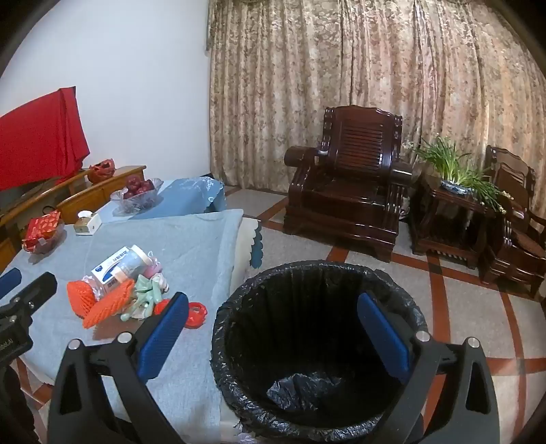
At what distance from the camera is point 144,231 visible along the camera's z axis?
58.9 centimetres

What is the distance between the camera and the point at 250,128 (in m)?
2.221

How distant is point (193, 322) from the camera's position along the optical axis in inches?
11.91

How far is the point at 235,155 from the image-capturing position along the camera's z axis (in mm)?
2466

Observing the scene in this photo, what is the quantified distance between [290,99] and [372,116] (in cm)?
88.2

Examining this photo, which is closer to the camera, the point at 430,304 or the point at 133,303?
the point at 133,303

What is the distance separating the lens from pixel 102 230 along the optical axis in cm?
61.2

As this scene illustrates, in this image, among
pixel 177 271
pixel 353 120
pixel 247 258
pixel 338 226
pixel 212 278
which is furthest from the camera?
pixel 353 120

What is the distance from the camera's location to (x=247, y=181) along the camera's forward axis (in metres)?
2.544

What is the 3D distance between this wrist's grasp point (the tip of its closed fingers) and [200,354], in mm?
228

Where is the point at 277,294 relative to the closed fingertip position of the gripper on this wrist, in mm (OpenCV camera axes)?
(8, 86, 273)

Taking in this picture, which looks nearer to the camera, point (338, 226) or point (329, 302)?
point (329, 302)

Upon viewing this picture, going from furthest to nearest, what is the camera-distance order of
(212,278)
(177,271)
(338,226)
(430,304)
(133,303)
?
1. (338,226)
2. (430,304)
3. (177,271)
4. (212,278)
5. (133,303)

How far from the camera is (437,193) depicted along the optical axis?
3.436ft

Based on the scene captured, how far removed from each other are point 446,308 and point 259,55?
2.820 m

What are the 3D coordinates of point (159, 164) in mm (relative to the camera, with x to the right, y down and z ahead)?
(-1240, -745, 1954)

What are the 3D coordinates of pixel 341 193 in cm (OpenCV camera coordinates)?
(44.5, -25.5, 131.2)

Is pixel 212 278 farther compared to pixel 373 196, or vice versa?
pixel 373 196

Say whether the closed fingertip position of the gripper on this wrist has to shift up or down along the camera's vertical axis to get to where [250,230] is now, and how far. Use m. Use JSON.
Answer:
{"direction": "up", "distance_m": 0.045}

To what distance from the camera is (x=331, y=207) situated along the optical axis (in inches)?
51.51

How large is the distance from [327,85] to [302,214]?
132.3 centimetres

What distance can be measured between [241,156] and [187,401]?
98.96 inches

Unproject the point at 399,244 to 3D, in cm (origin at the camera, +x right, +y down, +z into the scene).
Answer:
(97.1, 8.7, 140.4)

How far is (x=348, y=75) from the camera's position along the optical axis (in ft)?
4.675

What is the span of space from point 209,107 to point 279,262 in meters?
2.299

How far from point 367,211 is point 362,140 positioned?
0.787 m

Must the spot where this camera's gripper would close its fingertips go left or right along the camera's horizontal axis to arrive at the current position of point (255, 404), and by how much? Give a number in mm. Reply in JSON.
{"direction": "left", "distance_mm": 22}
